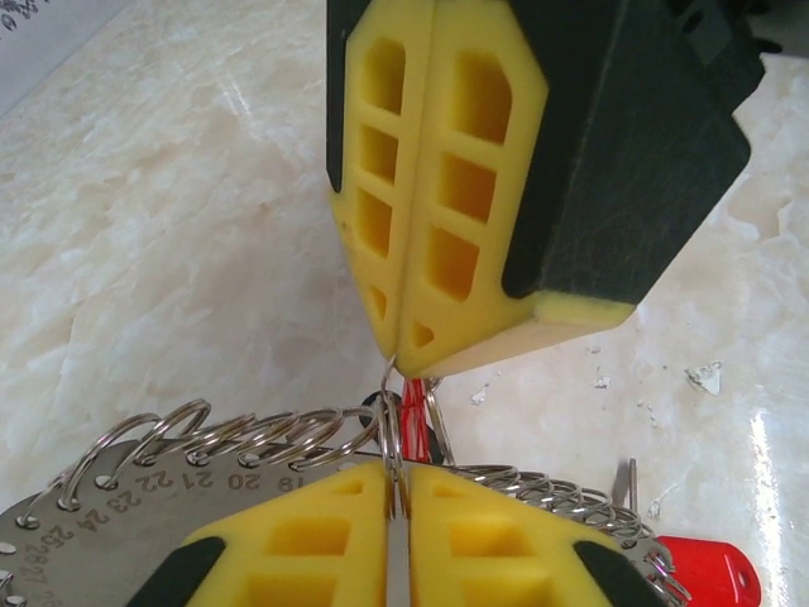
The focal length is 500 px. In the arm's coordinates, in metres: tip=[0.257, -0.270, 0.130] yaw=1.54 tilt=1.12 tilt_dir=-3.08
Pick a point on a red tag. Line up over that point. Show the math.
Red tag: pixel (714, 572)
Spot straight below the gripper: (454, 586)
Offset right in the picture ≈ 0.089 m
Offset up in the picture ≈ 0.002 m
Picture right, in the arm's axes = (cos(yaw), sin(yaw)) = (cos(1.54), sin(1.54)) = (0.031, 1.000)
Picture up, in the arm's axes = (-sin(yaw), cos(yaw)) = (-1.000, 0.031)
Move = offset right * picture right + offset up * picture up = 0.089 * (0.031, 1.000) + 0.002 * (-1.000, 0.031) = (0.001, 0.089) m
Goal = tip + move = (0.257, -0.270) + (0.001, 0.089) = (0.258, -0.181) m
Length of the move = sqrt(0.001^2 + 0.089^2) = 0.089 m
Lined up before the move (within 0.02 m)? 0.089 >= 0.02, so no
